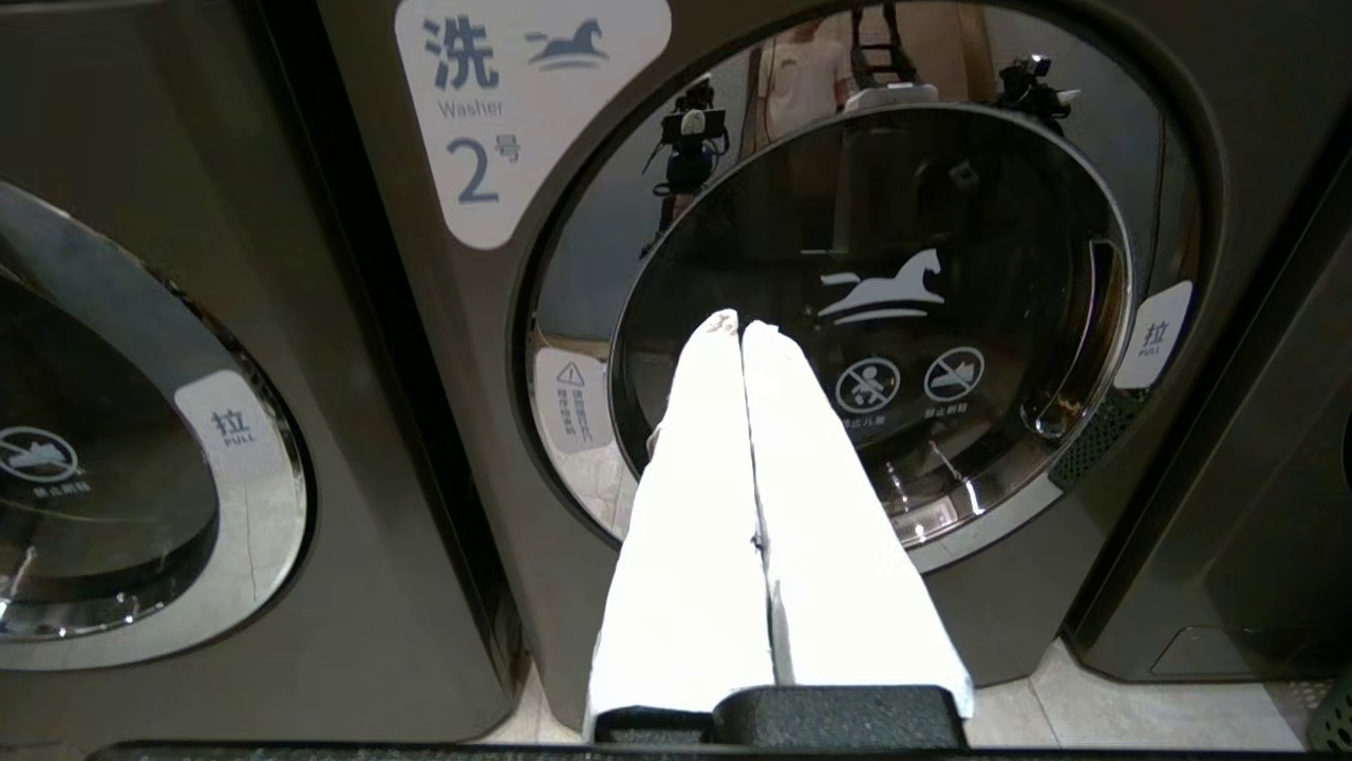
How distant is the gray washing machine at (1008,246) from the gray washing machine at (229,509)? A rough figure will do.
~643 millimetres
